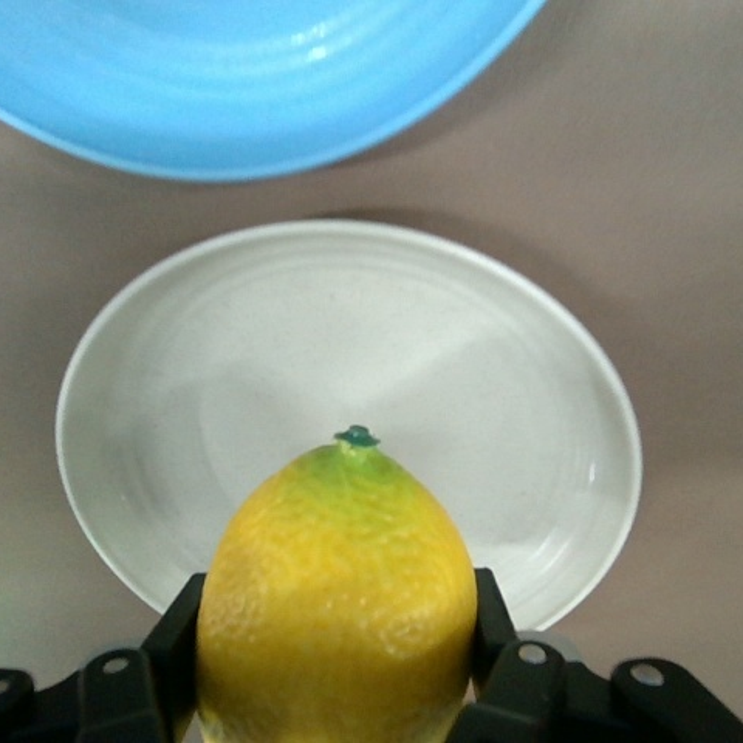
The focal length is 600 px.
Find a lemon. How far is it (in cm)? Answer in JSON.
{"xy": [338, 607], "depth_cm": 11.4}
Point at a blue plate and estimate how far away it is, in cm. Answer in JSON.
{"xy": [169, 89], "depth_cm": 15.5}
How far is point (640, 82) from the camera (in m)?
0.16
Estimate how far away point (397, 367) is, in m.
0.20
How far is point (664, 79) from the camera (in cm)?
15.8
